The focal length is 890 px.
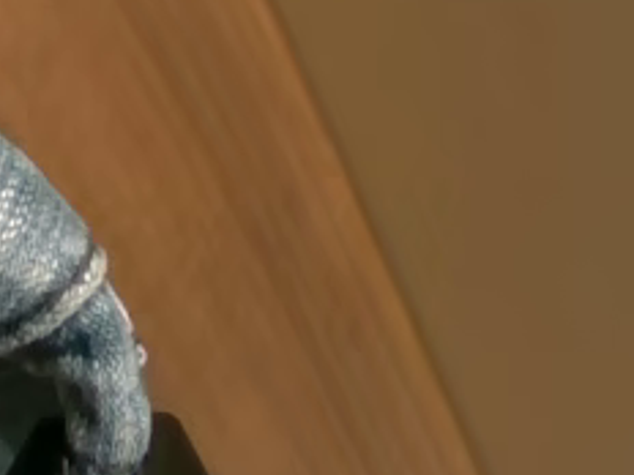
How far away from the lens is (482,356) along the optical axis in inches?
21.01

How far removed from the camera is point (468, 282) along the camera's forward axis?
50.5cm

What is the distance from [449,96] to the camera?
441mm

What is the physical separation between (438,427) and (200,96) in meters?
0.257

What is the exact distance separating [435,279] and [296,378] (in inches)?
4.49

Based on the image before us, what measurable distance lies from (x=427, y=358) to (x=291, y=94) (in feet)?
0.603

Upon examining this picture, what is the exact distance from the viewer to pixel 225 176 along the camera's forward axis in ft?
1.360

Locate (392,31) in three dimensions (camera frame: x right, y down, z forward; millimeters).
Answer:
(34, -98, 433)

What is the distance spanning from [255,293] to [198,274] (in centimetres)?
4.1

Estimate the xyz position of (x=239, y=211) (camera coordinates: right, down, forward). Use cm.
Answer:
(-3.7, -1.2, 42.0)

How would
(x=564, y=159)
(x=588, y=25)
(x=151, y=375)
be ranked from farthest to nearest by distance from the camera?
1. (x=564, y=159)
2. (x=588, y=25)
3. (x=151, y=375)

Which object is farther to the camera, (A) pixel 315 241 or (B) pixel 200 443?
(A) pixel 315 241

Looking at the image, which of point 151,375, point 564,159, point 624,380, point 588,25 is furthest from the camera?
point 624,380

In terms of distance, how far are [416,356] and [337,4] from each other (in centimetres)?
21.4

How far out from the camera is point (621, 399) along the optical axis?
50.5cm

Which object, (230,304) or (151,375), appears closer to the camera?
(151,375)

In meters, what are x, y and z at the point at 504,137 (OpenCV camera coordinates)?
(0.085, -0.048, 0.442)

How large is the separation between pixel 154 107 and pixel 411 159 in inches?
5.98

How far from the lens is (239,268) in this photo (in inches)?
16.31

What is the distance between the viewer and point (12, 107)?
31.2 cm

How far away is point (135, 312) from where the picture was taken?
1.159 ft

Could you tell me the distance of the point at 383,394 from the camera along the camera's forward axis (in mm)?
508

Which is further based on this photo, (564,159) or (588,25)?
(564,159)
